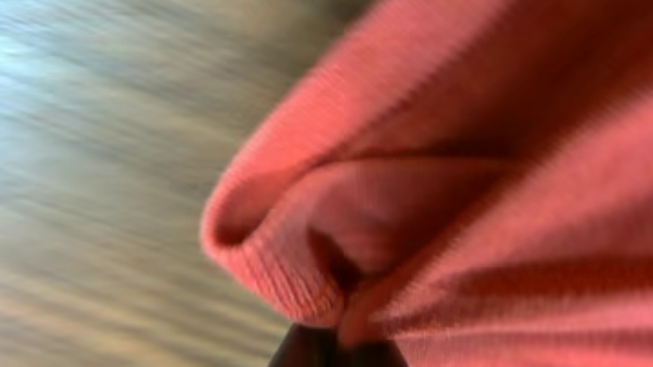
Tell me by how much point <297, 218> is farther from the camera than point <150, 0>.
22 millimeters
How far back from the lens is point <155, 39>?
77 millimeters
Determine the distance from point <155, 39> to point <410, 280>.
56 millimeters
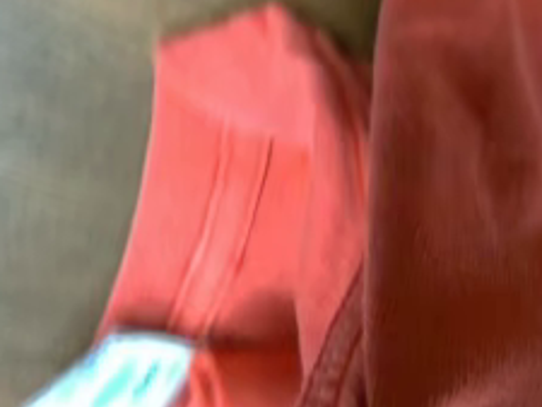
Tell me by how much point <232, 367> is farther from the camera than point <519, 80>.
41 millimeters
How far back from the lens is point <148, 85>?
163 millimeters
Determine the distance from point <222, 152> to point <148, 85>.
21 millimeters
